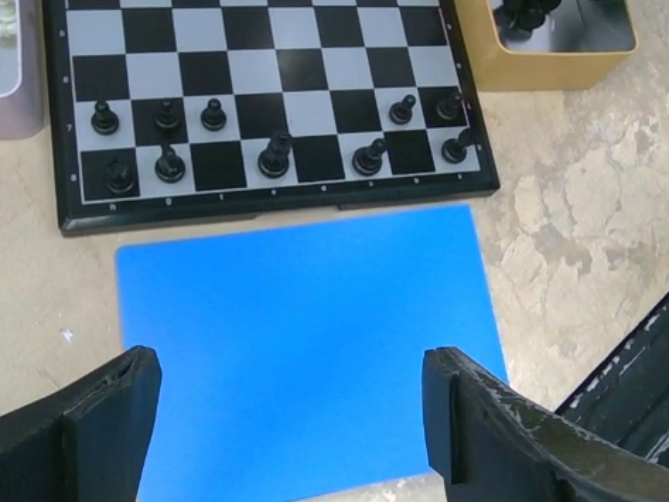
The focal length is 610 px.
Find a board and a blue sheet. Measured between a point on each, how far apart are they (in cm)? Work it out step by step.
Board: at (273, 12), depth ~ 40.6 cm
Blue sheet: at (289, 318), depth ~ 36.6 cm
Offset in the image plane ~ 20.2 cm
Depth offset = 40.6 - 36.6 = 4.0 cm
Total distance = sqrt(offset in the image plane**2 + depth offset**2) = sqrt(20.2**2 + 4.0**2) = 20.6 cm
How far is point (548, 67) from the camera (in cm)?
42.6
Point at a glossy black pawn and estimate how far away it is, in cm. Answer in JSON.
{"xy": [368, 156], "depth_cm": 38.8}
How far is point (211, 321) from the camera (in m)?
0.356
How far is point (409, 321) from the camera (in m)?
0.378
